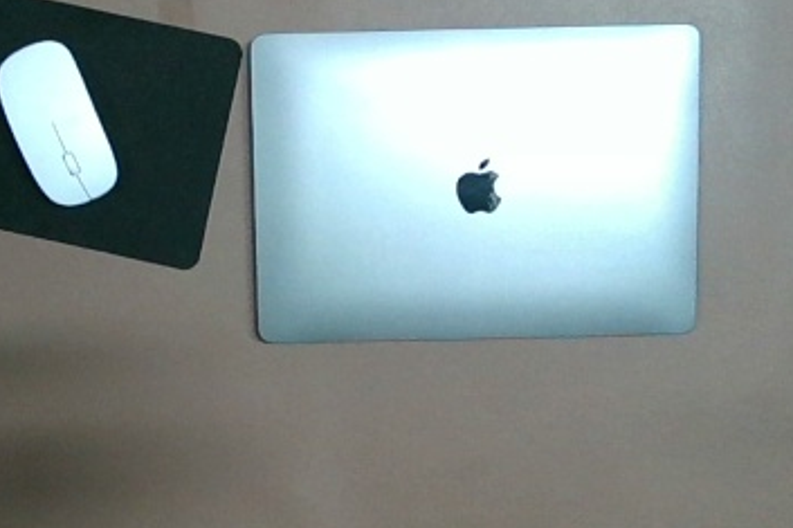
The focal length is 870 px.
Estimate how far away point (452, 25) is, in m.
0.590
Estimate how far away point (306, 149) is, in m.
0.595
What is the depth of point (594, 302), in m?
0.600
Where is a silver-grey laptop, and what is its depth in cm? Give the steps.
Location: (461, 183)
Edges: (255, 189), (697, 179)
Span in the image = √((697 - 255)² + (189 - 179)²) = 442 px
True span ≈ 30.2 cm
Distance from the camera = focal length · true span / span in the image = 870 · 30.2 / 442 = 59.4 cm
